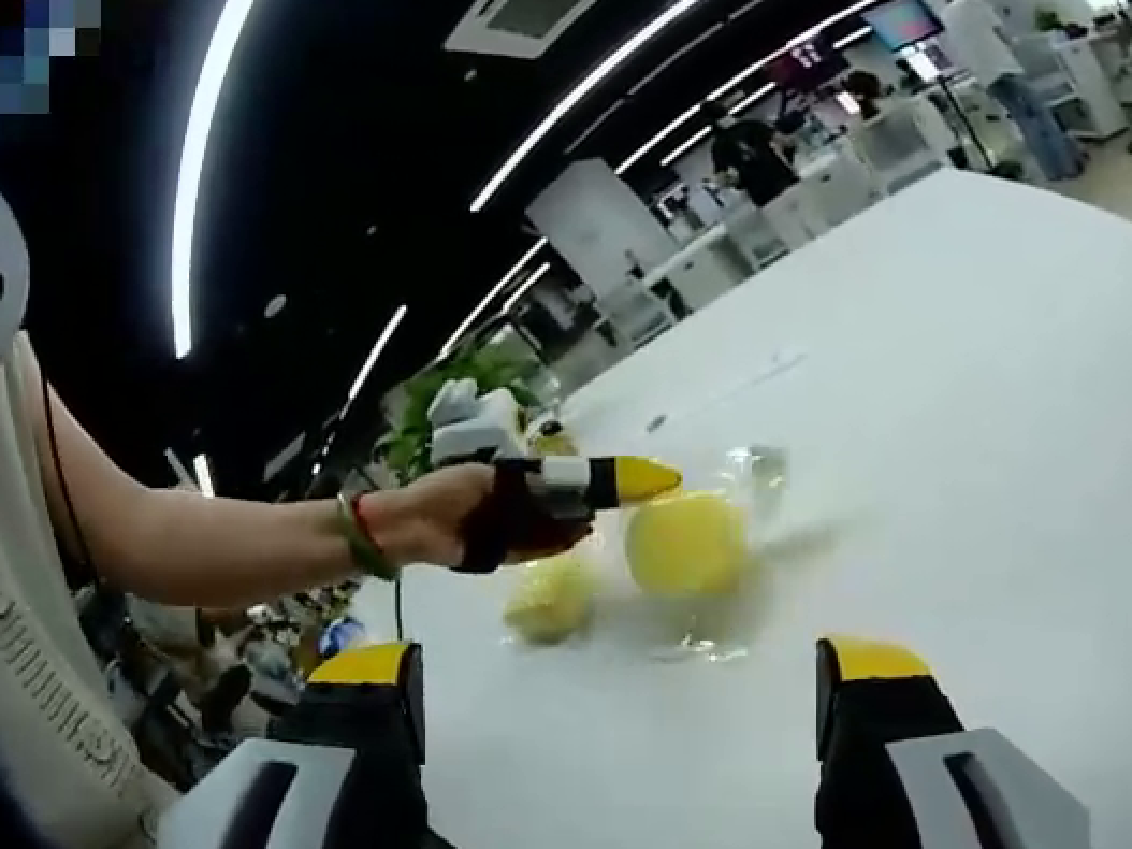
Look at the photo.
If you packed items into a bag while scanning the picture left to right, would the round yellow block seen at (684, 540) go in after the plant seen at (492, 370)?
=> Yes
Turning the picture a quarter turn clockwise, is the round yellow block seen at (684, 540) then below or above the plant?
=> Below
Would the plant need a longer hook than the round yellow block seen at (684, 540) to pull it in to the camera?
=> Yes
